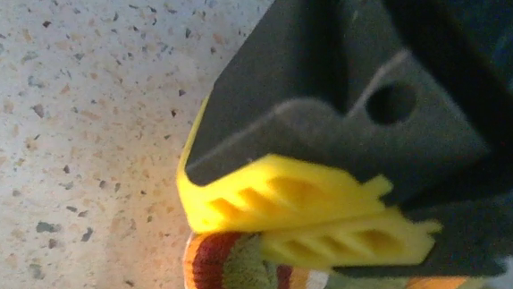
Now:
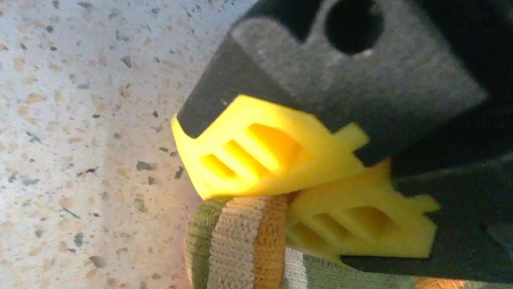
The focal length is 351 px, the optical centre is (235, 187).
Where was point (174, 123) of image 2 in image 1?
moved
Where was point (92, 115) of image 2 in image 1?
out of view
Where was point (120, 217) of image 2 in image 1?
[8, 286]
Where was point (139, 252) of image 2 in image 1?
out of view
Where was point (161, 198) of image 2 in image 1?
[62, 263]
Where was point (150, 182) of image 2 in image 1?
[51, 246]
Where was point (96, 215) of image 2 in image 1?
out of view
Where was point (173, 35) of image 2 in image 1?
[98, 83]
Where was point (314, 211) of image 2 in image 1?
moved
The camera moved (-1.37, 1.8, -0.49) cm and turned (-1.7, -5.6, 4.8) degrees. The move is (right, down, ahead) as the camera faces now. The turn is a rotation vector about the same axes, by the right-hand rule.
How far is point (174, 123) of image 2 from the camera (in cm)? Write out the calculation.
In image 1: it moved, so can't triangulate
Estimated depth ≈ 7.7 cm
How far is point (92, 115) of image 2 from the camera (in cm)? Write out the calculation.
In image 1: out of view, so can't triangulate
Estimated depth ≈ 9.8 cm
